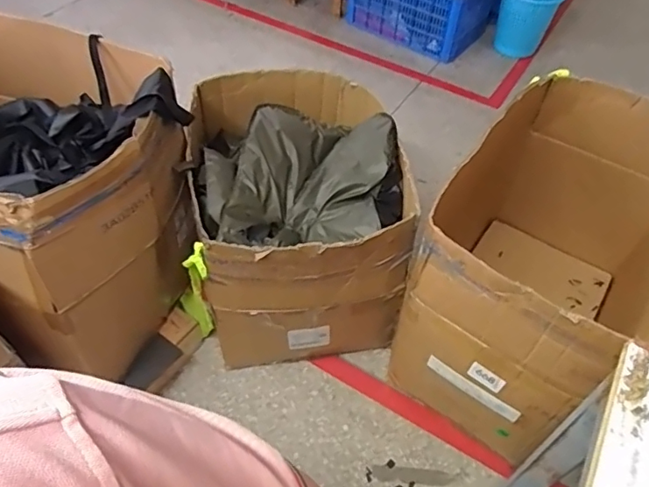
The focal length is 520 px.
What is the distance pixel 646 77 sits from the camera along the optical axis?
2180 millimetres

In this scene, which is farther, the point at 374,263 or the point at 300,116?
the point at 300,116

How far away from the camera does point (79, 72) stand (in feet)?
3.84

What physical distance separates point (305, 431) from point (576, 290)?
34.56 inches

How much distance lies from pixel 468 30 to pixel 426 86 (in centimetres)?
37.0

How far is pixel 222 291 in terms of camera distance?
108.1 centimetres

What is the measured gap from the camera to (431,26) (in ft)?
7.23

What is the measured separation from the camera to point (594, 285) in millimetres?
1484

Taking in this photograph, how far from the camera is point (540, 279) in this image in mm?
1562

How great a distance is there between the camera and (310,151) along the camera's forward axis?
1.23 meters

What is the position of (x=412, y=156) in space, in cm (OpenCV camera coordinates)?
(32.2, -32.0, 190.8)

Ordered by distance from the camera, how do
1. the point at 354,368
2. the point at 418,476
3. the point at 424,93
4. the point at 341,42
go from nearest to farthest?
1. the point at 418,476
2. the point at 354,368
3. the point at 424,93
4. the point at 341,42

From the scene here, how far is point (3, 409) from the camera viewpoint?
173 mm

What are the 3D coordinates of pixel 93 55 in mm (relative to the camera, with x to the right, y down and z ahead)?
(-481, -391, 1086)

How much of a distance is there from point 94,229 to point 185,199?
0.32 meters

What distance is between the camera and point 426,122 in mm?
2047

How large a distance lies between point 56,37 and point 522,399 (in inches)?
46.95

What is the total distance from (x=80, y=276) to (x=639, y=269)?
4.437ft

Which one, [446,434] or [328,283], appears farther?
[446,434]

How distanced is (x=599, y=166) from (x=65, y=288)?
50.03 inches

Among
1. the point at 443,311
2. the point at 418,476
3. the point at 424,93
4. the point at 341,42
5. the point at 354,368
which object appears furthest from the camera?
the point at 341,42

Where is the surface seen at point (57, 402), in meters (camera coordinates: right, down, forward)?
(-0.096, 0.057, 0.188)

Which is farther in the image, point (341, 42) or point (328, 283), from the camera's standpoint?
point (341, 42)
